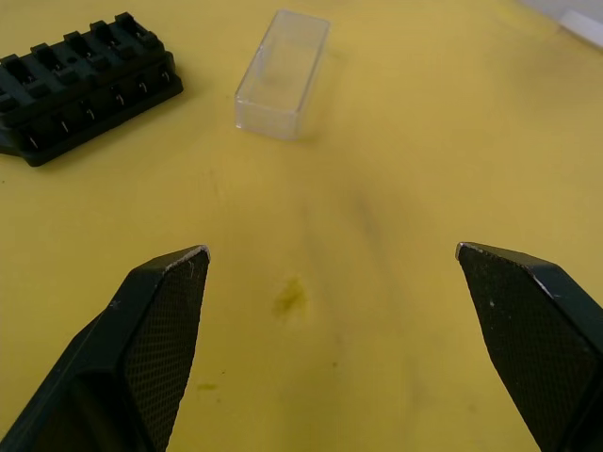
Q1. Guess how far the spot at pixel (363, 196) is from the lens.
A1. From the viewpoint of this photo, the spot at pixel (363, 196) is 19.4 centimetres away.

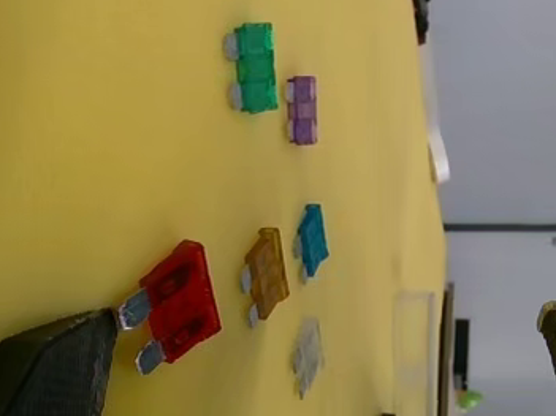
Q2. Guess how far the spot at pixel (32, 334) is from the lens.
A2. From the viewpoint of this photo, the spot at pixel (32, 334) is 7.5 centimetres away.

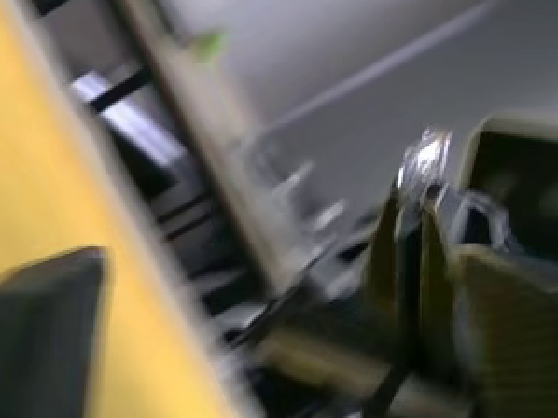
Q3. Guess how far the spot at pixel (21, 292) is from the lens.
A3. From the viewpoint of this photo, the spot at pixel (21, 292) is 7.6 centimetres away.

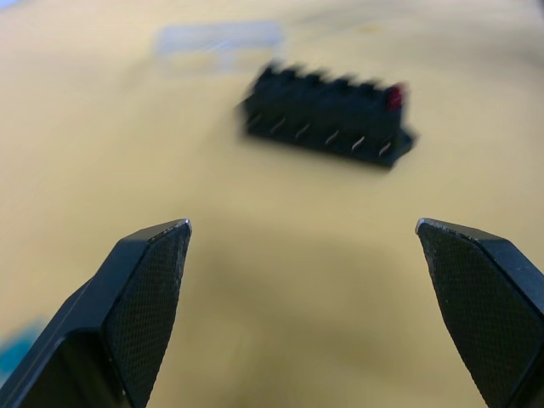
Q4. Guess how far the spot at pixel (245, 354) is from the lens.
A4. From the viewpoint of this photo, the spot at pixel (245, 354) is 10.1 centimetres away.

